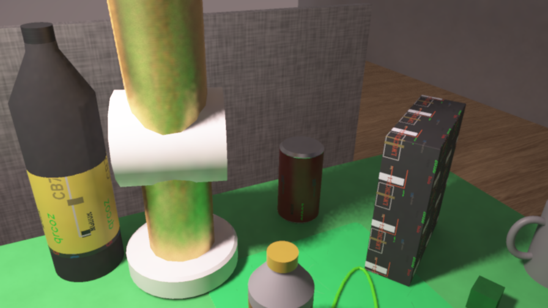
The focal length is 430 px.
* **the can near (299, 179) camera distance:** 627 millimetres
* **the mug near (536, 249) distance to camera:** 565 millimetres
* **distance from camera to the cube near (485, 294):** 508 millimetres
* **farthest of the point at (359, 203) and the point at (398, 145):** the point at (359, 203)
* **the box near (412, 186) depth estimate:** 496 millimetres
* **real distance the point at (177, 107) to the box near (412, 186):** 276 millimetres
